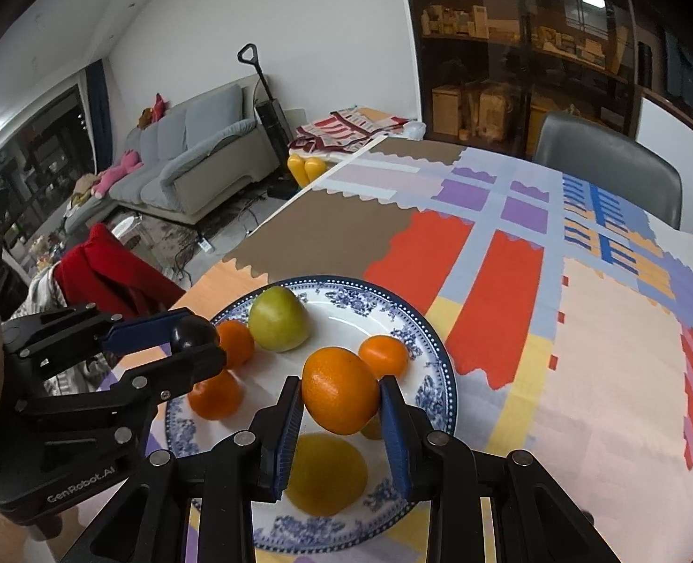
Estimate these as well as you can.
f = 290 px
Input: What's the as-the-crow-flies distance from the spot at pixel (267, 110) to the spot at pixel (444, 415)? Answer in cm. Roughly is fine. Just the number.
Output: 185
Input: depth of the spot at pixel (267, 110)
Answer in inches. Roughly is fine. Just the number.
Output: 60
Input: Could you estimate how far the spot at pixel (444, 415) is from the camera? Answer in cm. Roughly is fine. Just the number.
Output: 16
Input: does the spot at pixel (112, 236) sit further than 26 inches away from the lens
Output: No.
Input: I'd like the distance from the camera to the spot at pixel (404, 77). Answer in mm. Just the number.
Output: 1191
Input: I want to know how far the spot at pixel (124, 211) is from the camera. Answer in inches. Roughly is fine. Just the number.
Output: 104
